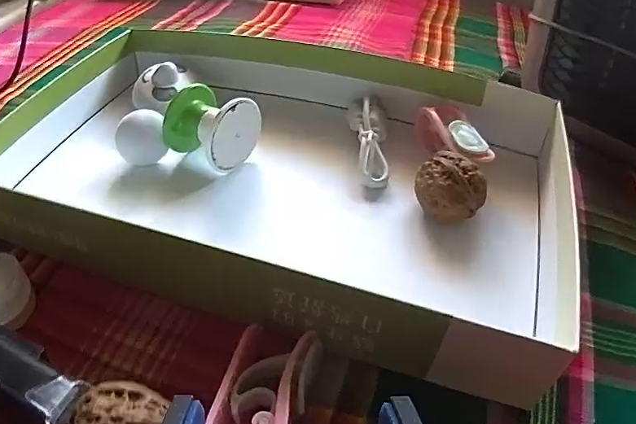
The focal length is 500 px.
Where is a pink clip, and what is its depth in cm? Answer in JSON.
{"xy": [256, 408], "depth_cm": 14.0}
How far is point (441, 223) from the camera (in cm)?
19.4
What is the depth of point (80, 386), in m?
0.12
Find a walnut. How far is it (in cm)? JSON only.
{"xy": [451, 184], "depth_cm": 18.0}
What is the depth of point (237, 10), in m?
0.37
